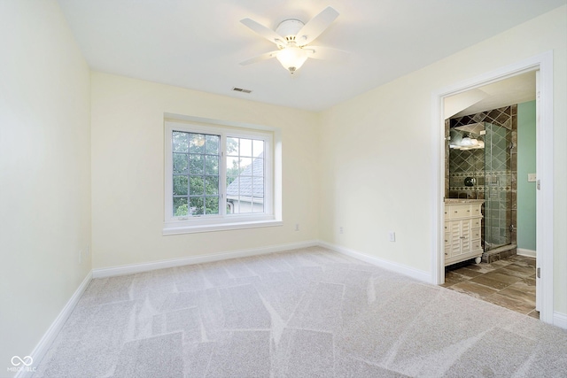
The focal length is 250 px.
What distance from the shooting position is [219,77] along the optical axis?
10.2 feet

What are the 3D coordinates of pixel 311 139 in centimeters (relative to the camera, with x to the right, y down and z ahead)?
(51, -91, 458)

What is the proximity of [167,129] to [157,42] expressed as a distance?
1.43 meters

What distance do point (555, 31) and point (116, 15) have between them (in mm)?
3475

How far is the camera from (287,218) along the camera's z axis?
4.34 meters

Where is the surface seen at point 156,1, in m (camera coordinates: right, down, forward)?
(-0.94, -1.39, 1.84)

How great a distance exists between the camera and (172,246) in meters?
3.41

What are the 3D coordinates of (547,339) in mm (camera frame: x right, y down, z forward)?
(1857, 1061, 1753)

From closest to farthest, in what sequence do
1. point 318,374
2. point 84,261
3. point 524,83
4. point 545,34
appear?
point 318,374 < point 545,34 < point 84,261 < point 524,83

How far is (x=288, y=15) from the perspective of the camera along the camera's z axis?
77.6 inches

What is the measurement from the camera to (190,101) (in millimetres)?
3514

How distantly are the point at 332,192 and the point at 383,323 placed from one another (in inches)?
100

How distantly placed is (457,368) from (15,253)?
2552 millimetres

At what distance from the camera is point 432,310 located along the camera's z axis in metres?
2.18

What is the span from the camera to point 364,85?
3383mm

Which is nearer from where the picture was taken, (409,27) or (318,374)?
(318,374)

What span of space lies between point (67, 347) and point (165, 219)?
80.0 inches

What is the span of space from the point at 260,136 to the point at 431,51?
8.91 feet

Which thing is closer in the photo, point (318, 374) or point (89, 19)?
point (318, 374)

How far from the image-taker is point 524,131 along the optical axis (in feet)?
13.1

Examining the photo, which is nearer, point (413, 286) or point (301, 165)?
point (413, 286)

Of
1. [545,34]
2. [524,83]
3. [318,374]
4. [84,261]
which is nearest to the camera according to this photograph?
[318,374]

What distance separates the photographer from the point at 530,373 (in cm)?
144
